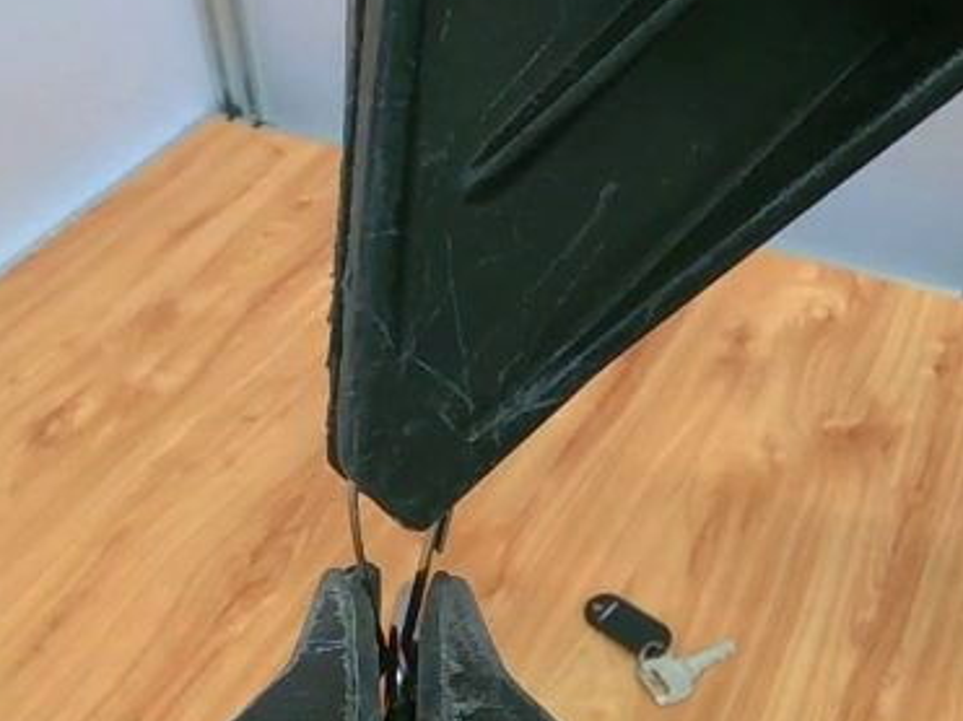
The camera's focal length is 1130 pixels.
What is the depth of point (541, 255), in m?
0.116
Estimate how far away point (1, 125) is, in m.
0.812
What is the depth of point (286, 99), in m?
0.999
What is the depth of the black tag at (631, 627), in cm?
56.5
